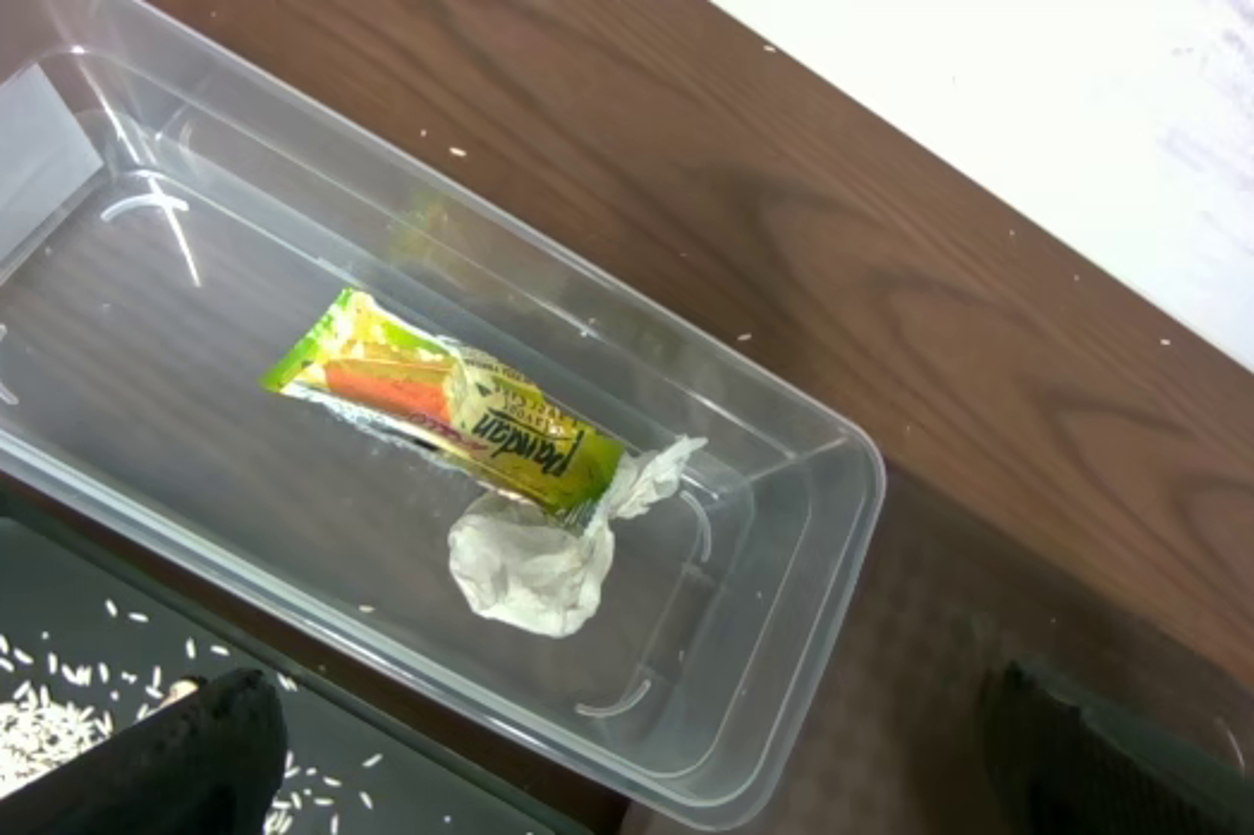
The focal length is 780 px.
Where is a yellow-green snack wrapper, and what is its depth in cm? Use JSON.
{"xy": [441, 395], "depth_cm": 30.0}
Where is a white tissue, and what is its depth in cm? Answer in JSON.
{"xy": [532, 570], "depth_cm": 28.5}
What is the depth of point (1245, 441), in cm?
44.7
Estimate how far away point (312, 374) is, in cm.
29.9
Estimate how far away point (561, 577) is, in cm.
28.9
